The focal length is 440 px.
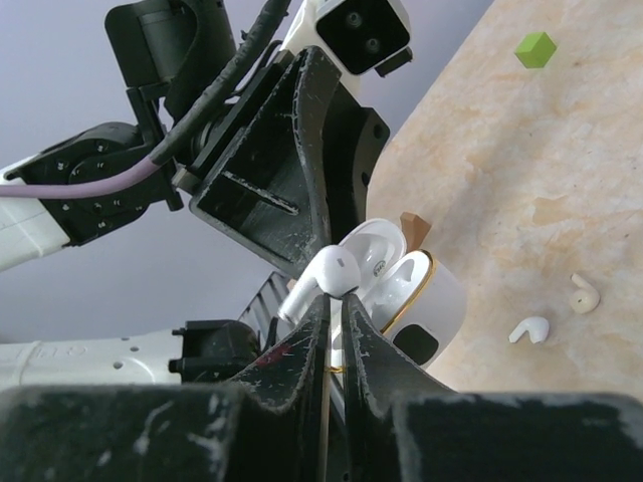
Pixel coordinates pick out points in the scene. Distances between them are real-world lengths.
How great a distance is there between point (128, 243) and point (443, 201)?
1.432 ft

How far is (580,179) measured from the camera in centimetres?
33.2

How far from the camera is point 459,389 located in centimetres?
32.4

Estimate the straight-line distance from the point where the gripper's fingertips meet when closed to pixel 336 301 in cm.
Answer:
0.1

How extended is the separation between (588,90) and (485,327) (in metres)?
0.236

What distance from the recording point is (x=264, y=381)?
0.078 m

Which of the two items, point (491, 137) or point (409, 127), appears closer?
point (491, 137)

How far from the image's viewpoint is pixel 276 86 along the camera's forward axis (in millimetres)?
208

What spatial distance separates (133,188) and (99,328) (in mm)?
463

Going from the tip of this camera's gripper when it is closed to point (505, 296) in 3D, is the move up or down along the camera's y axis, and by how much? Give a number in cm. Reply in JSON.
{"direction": "down", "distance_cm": 2.2}

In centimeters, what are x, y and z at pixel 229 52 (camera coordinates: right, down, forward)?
(-5.5, -11.3, 26.5)

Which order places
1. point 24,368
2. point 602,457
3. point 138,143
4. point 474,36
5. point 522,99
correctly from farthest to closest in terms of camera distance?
point 474,36
point 522,99
point 24,368
point 138,143
point 602,457

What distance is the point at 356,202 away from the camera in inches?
8.07

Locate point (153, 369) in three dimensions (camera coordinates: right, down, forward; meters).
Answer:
(-0.130, 0.100, 0.346)

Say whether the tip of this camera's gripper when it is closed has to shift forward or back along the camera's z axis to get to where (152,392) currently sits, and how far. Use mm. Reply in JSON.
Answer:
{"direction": "back", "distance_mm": 114}

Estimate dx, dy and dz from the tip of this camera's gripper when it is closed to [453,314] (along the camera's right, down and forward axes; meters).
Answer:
(0.040, 0.004, 0.001)

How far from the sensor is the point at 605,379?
0.244m

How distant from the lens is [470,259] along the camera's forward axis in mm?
383

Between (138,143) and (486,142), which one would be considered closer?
(138,143)

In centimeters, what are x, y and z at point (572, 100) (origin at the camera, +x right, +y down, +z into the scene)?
(23.1, -12.9, 38.3)

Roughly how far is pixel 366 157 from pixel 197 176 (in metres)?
0.086

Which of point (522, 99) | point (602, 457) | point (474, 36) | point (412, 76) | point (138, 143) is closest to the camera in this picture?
point (602, 457)

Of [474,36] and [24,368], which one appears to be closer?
[24,368]

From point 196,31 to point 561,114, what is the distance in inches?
12.61

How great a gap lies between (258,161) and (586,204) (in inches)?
10.01

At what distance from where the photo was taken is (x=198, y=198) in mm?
203

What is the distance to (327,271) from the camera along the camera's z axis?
149 millimetres
